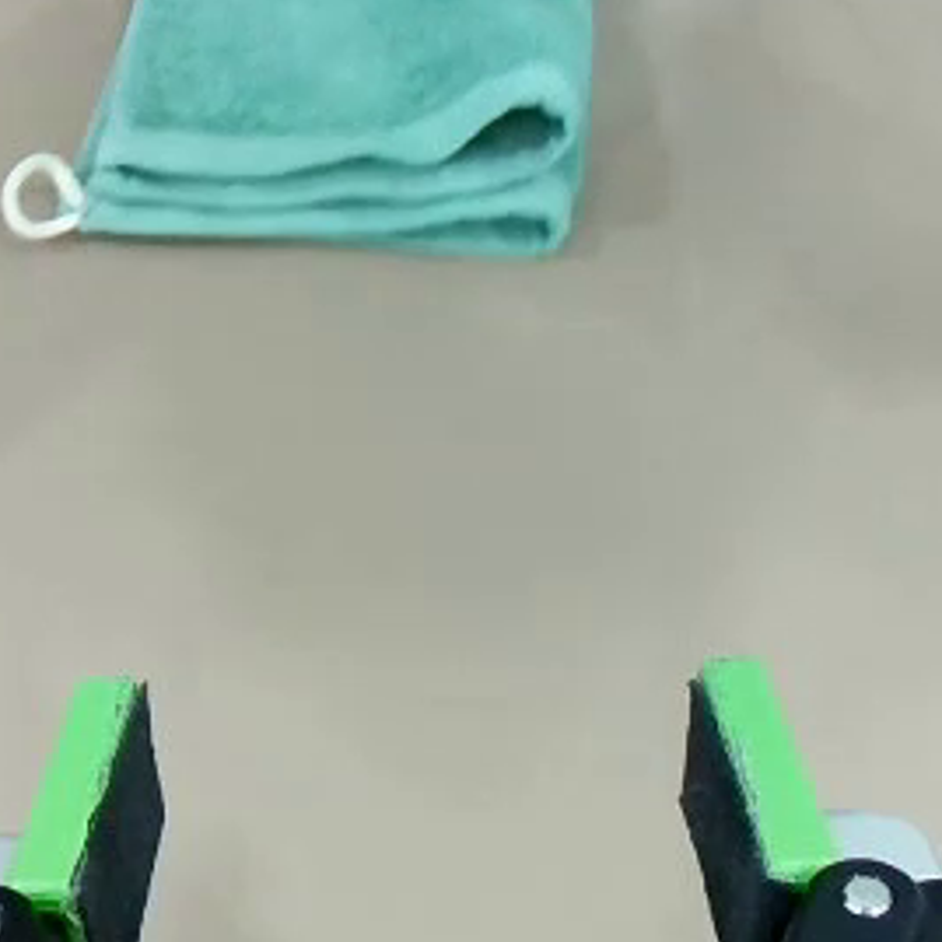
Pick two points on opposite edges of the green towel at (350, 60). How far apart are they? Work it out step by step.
True size ≈ 16.9 cm
Opposite edges: (123, 48), (588, 74)
Apparent size = √((588 − 123)² + (74 − 48)²) = 466 px
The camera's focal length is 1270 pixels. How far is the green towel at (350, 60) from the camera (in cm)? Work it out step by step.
Distance from the camera = focal length × true size ÷ apparent size = 1270 × 16.9 ÷ 466 = 46.1 cm
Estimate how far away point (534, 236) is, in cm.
41.5
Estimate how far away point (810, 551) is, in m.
0.360
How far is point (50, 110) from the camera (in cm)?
45.3
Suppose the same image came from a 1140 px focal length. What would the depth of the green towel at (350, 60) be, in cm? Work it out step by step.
Distance from the camera = focal length × true size ÷ apparent size = 1140 × 16.9 ÷ 466 = 41.3 cm
